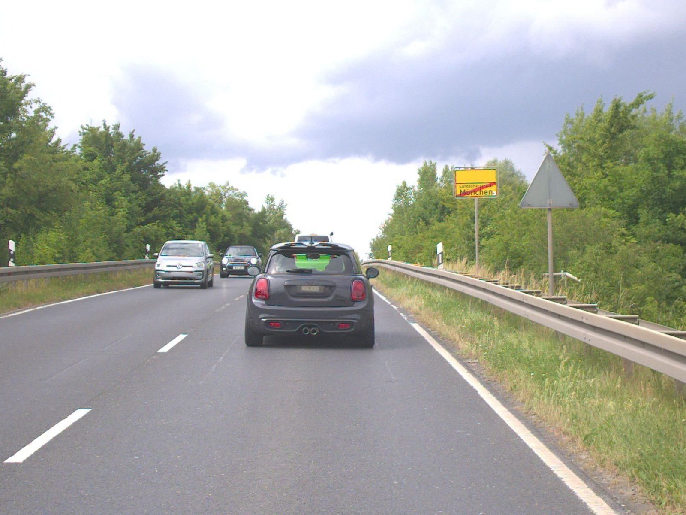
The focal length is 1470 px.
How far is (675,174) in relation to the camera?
34371 millimetres

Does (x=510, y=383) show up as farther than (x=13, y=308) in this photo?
No

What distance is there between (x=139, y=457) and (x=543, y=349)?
7565 mm

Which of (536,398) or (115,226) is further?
(115,226)

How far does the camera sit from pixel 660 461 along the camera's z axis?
8.93m

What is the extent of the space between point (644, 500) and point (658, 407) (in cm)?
321

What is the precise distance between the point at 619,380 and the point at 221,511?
6310 millimetres

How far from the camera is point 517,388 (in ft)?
47.8

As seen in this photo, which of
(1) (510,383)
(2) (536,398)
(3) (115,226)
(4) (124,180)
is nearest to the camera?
(2) (536,398)

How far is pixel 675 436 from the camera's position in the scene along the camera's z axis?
983 centimetres

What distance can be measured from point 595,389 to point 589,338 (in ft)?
4.33

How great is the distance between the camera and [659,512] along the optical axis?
8061 millimetres

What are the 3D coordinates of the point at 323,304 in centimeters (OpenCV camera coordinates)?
(-25, 60, 1883)

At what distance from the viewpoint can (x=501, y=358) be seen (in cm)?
1688

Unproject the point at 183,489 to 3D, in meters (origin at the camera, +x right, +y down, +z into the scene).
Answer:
(-0.97, 1.40, 8.92)

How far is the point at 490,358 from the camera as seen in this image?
1781 centimetres

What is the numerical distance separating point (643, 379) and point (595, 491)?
15.2 ft

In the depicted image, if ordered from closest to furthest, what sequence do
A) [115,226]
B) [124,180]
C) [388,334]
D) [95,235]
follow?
1. [388,334]
2. [95,235]
3. [115,226]
4. [124,180]

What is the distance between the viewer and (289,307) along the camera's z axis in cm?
1882

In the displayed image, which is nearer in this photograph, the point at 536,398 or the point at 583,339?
the point at 536,398

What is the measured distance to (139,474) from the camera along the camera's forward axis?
369 inches

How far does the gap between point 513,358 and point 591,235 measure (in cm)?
1162

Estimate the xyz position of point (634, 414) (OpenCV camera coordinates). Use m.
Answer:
(2.22, 1.19, 11.18)
